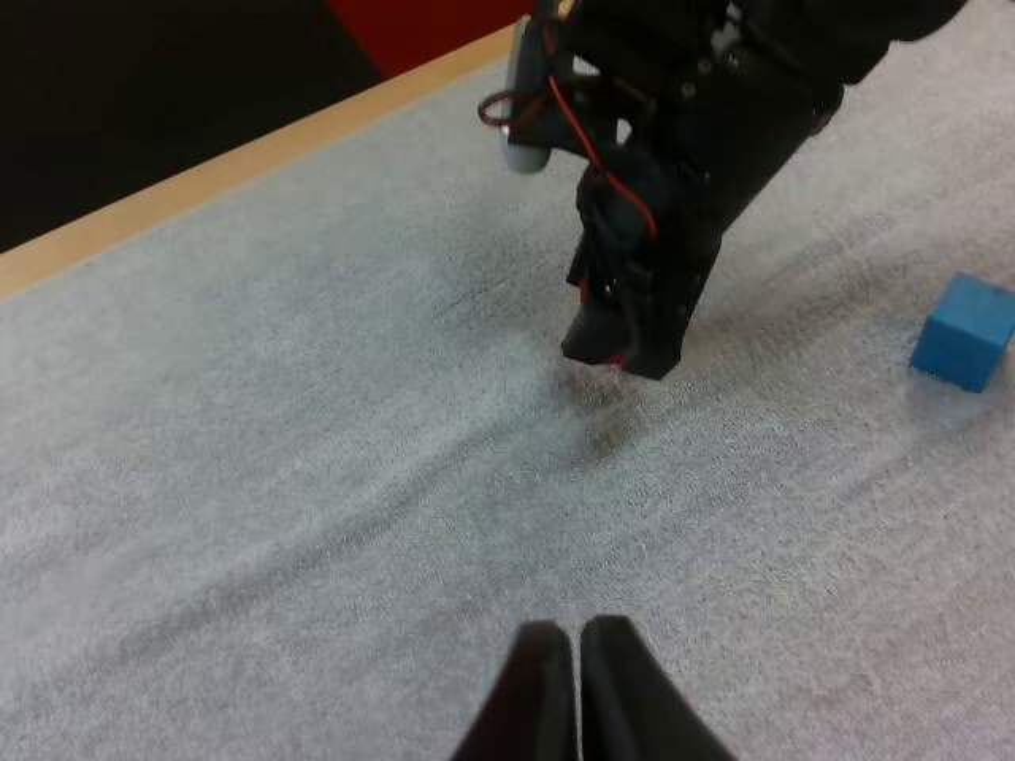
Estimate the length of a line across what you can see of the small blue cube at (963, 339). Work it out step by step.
Physical size ≈ 5.4 cm
Opposite edges: (946, 379), (989, 282)
Apparent size = sqrt((989 - 946)^2 + (379 - 282)^2) = 106 px
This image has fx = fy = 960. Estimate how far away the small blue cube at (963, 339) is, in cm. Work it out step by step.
Distance from the camera = focal length * physical size / apparent size = 960 * 5.4 / 106 = 48.9 cm
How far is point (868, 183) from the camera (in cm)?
63.2
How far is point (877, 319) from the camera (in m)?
0.56
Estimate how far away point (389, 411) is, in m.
0.55
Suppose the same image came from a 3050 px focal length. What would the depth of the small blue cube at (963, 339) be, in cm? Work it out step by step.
Distance from the camera = focal length * physical size / apparent size = 3050 * 5.4 / 106 = 155.4 cm
